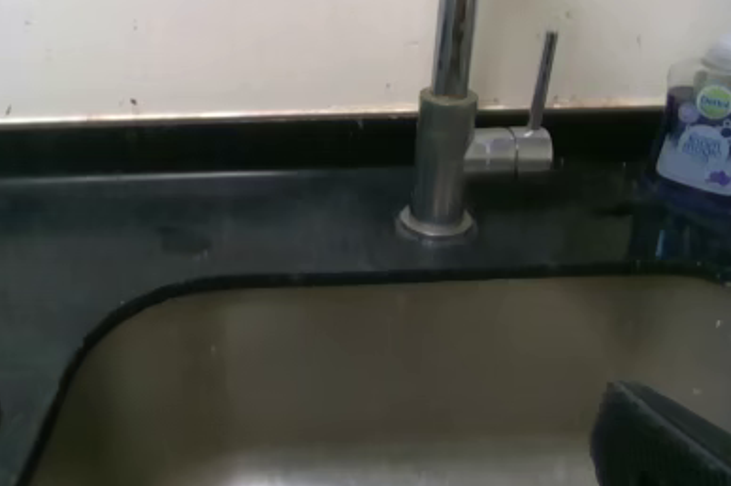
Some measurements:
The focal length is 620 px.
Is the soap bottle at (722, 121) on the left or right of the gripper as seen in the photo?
From what I can see, right.
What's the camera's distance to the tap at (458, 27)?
14.1 inches or so.
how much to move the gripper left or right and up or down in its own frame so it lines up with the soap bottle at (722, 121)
Move 10.9 inches right and 3.2 inches down.
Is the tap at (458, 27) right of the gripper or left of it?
Right!
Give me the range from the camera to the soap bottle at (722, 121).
I'd estimate 16.0 inches.
